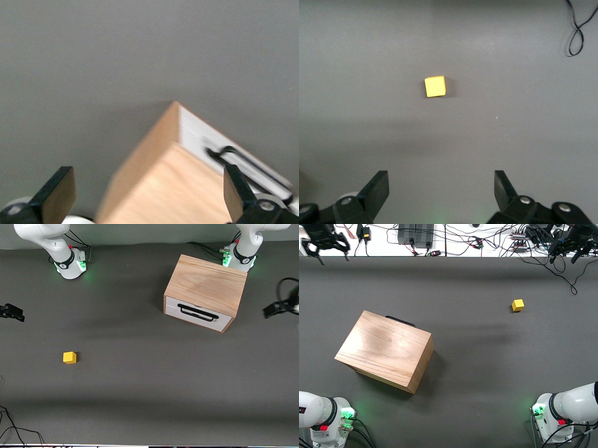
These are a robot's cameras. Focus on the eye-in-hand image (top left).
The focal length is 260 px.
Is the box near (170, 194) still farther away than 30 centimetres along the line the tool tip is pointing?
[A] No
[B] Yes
A
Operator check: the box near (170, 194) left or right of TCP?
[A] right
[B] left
A
